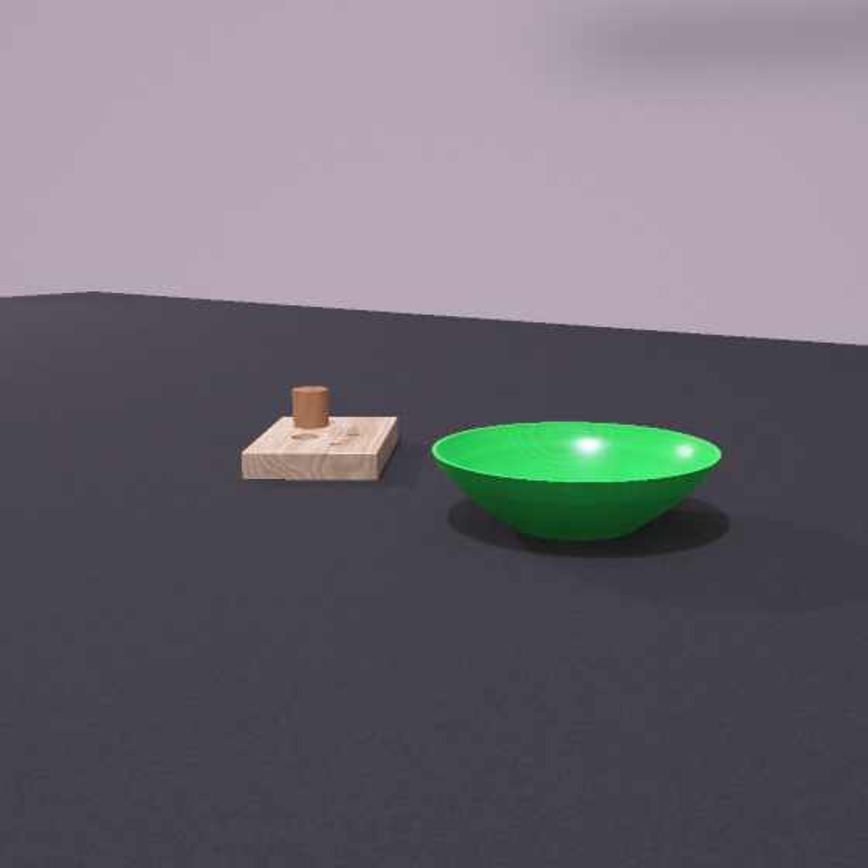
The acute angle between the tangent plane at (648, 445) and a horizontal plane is 53 degrees.
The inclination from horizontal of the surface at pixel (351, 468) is 90 degrees.
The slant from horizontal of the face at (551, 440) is 52 degrees.
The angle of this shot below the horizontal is 11 degrees.
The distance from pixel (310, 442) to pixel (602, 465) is 145mm.
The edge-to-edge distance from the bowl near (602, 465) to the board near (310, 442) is 58mm.
